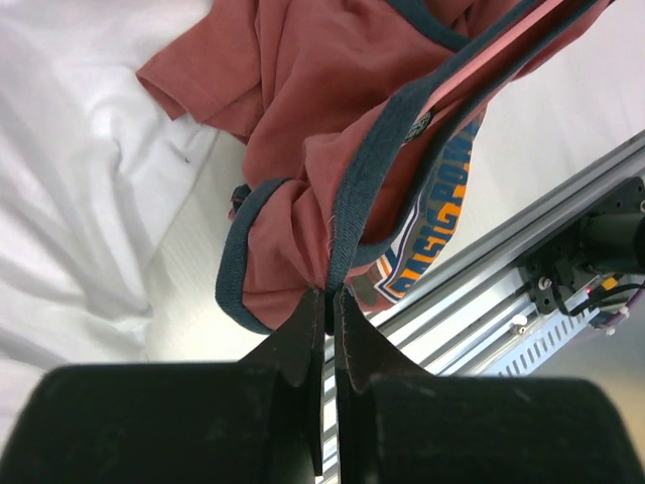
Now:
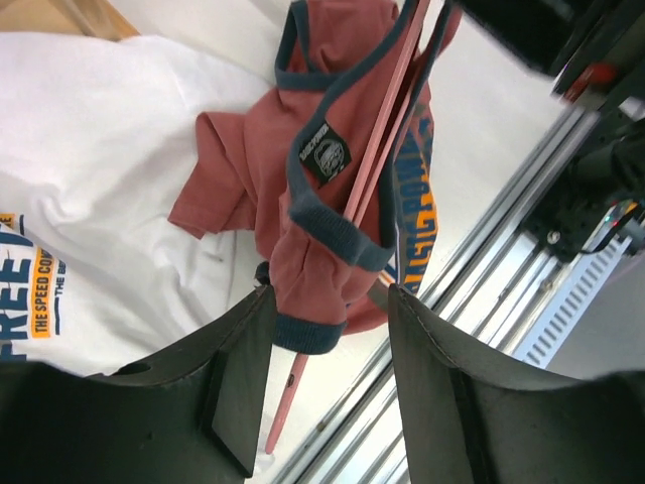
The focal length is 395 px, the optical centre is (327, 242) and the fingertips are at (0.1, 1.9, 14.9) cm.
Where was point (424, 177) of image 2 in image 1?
[467, 166]
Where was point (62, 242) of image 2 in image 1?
out of view
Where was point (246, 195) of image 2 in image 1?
[258, 89]
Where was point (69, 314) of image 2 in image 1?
out of view
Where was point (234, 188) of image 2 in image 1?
[245, 73]
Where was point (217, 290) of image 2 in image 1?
[166, 197]
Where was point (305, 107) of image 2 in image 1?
[382, 22]
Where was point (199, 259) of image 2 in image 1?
[157, 147]
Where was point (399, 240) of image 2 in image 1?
[414, 225]
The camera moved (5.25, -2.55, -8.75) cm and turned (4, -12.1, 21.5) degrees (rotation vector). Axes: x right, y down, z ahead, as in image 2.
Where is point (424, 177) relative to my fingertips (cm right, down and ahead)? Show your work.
In image 1: (467, 166)
Lens distortion: small
Corrected for the turn = (467, 166) rotated by (-4, 12.1, -21.5) degrees = (527, 122)
Shift in x = 527 - 424 = 103 px
Pixels from centre = 527 - 327 = 200 px
Depth = (focal length * move right - pixels from centre * move ahead) / shift = (395 * 5.25 - 200 * (-8.75)) / 103 = (2073.75 - (-1750)) / 103 = 3823.75 / 103 = 37.1 cm
Right of the camera = (x - centre x) * depth / focal length = (424 - 327) * 37.1 / 395 = 9.1 cm
Down from the camera = (y - centre y) * depth / focal length = (177 - 242) * 37.1 / 395 = -6.1 cm
Offset = (right, down, depth) - fingertips = (9.1, -6.1, 37.1) - (0.1, 1.9, 14.9) = (9.0, -8.0, 22.2) cm
Between the fingers? no
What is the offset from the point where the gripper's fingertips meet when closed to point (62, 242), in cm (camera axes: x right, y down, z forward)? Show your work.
In image 1: out of view, so can't triangulate
Estimated depth ≈ 31.2 cm
Right of the camera ≈ -21.2 cm
Down from the camera ≈ 0.0 cm
Offset = (right, down, depth) - fingertips = (-21.2, 0.0, 31.2) - (0.1, 1.9, 14.9) = (-21.3, -1.9, 16.3) cm
Between the fingers? no
